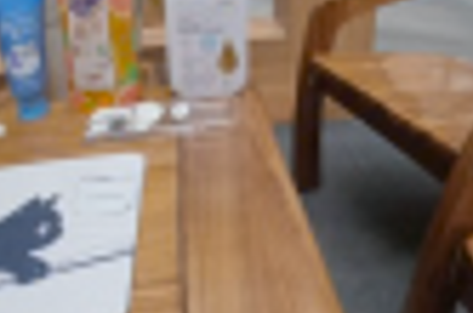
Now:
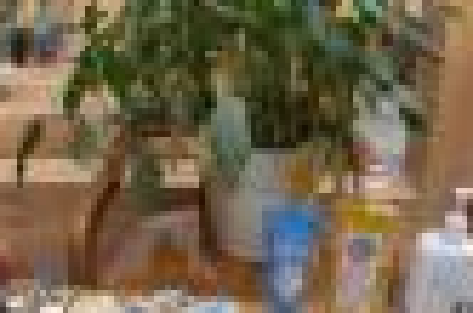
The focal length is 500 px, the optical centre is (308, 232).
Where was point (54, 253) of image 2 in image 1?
out of view
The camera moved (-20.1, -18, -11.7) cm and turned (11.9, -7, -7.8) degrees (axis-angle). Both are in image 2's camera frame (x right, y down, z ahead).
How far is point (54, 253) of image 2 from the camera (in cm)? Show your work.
In image 1: out of view, so can't triangulate
Estimated depth ≈ 172.3 cm
